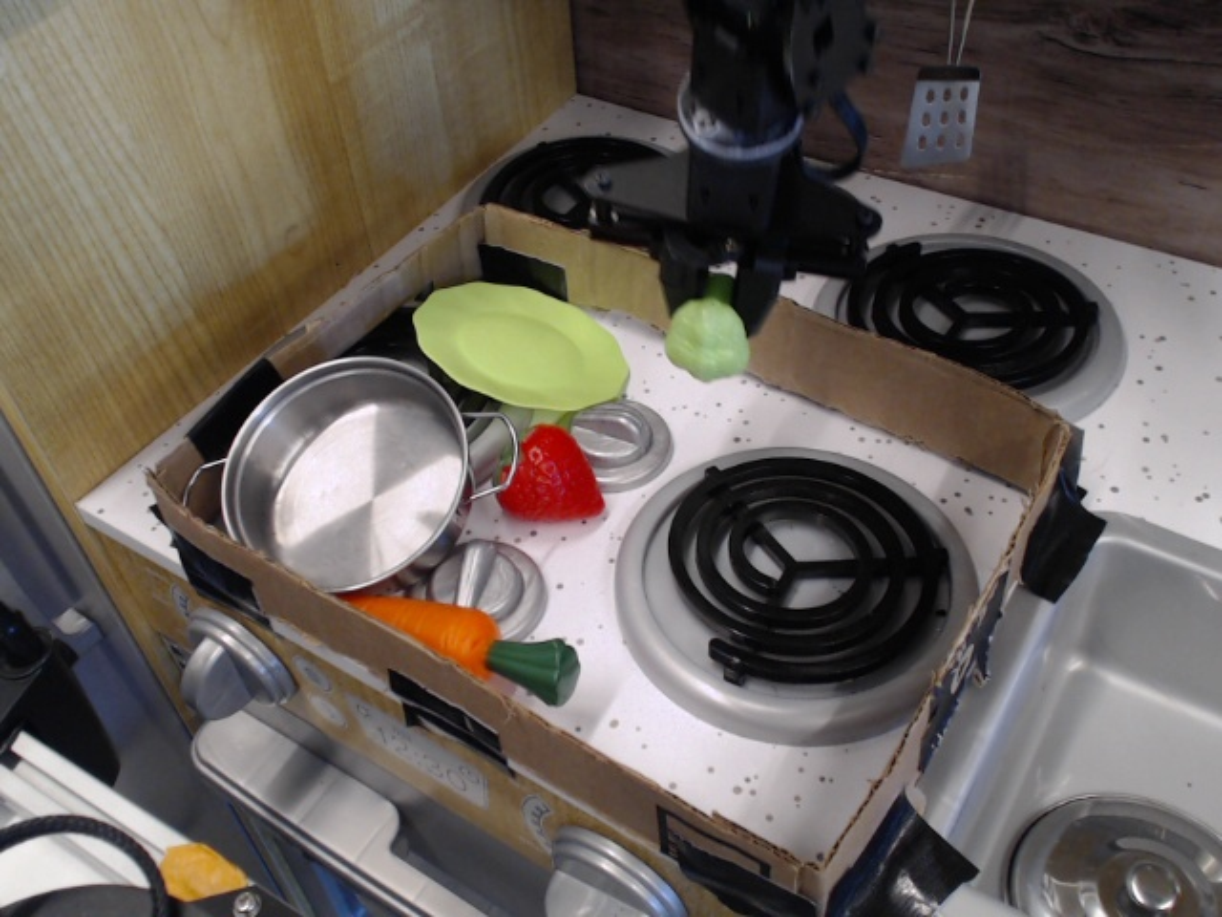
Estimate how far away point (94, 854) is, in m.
0.26
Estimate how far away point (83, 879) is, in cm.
26.1
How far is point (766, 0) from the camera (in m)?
0.31
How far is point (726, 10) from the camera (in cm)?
29.9
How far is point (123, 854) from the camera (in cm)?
26.4
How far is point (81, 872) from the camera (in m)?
0.26
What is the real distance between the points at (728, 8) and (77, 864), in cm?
26.0
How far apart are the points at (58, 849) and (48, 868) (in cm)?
0.5
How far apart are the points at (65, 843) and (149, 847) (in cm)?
2.0
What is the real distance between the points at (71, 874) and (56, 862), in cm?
0.5
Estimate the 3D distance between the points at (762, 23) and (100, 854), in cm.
26.6
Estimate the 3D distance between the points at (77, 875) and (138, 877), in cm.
1.4
